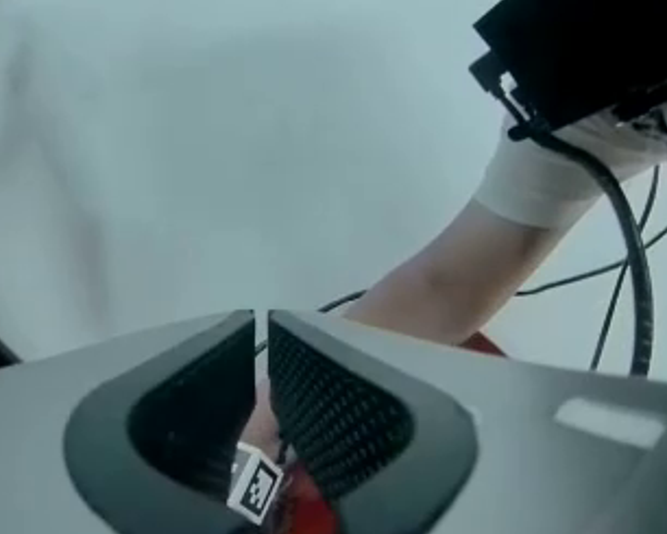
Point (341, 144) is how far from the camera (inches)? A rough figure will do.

roughly 16 inches

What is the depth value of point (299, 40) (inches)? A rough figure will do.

roughly 14 inches

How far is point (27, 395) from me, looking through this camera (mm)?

roughly 55 millimeters

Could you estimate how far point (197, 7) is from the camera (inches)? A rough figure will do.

roughly 12 inches

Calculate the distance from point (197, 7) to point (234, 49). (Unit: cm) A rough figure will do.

roughly 8 centimeters

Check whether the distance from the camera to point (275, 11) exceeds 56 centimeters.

no

